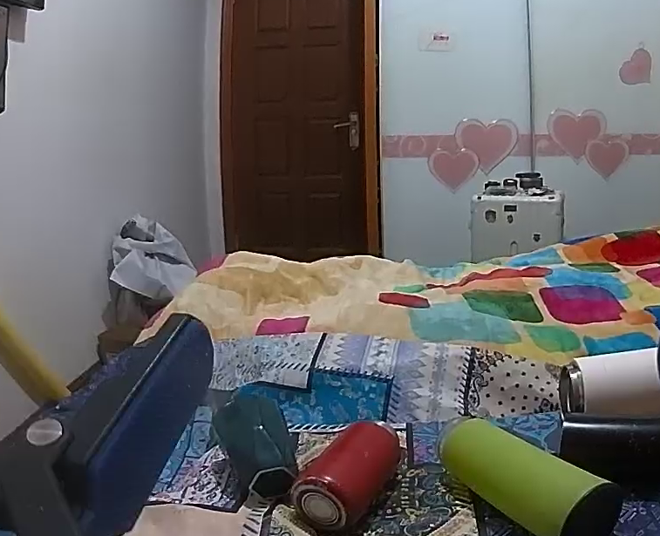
i need the depth for the wardrobe at x=523, y=75
Round it. Use a full sentence.
The wardrobe at x=523, y=75 lies at roughly 218 cm from the camera.

Which is the more faraway one, the bed at x=654, y=301 or the white cup at x=610, y=380? Use a full sentence.
Given the bed at x=654, y=301 and the white cup at x=610, y=380, the farther one from the lens is the bed.

i need the depth for the dark teal cup at x=253, y=441
Round it. Use a full sentence.
The dark teal cup at x=253, y=441 lies at roughly 47 cm from the camera.

What depth does the camera see the green cup at x=527, y=485 at? Round it. Use a full sentence.
Along the camera's viewing axis, the green cup at x=527, y=485 is 36 cm out.

Straight-line distance, the bed at x=654, y=301 to the red cup at x=349, y=476? Round it. Reply in plain English.
Straight-line distance, the bed at x=654, y=301 to the red cup at x=349, y=476: 83 cm.

How far into the scene is the red cup at x=349, y=476, counting from the camera? Round it. Use a full sentence.
The camera sees the red cup at x=349, y=476 at a depth of 41 cm.

Is the black cup at x=628, y=445 more distant from the camera than 20 cm?
yes

